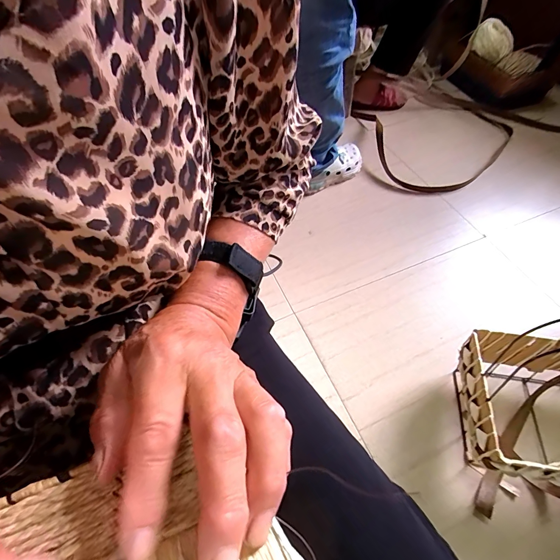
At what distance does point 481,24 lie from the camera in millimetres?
1262

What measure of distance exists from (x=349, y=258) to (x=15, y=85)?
87.0 cm

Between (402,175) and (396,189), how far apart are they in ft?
0.24

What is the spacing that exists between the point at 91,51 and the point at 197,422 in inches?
6.01

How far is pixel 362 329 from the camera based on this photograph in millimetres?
771

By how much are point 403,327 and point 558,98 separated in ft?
4.58

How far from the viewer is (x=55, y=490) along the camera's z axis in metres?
0.16

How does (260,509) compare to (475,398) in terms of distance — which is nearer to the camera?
(260,509)

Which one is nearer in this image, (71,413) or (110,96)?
(110,96)

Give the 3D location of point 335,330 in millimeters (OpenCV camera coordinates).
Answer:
(129, 117, 776)

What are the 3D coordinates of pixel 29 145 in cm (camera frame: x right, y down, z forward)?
(-9.3, -5.0, 12.4)

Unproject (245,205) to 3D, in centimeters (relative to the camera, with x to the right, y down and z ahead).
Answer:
(-3.0, -6.5, 29.0)

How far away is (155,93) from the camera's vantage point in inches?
6.11

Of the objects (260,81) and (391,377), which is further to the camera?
(391,377)

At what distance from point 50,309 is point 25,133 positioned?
87mm

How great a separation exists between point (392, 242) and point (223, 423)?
915mm

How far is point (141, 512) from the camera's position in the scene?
5.30 inches

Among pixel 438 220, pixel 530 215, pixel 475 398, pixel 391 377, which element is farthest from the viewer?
pixel 530 215

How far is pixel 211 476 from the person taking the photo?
0.443 ft

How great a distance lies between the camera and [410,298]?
83.4 cm

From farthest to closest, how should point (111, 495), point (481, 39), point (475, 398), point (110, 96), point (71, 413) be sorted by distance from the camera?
point (481, 39) > point (475, 398) > point (71, 413) > point (111, 495) > point (110, 96)

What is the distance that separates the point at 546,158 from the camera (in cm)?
111.1

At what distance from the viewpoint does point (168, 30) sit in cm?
14.9
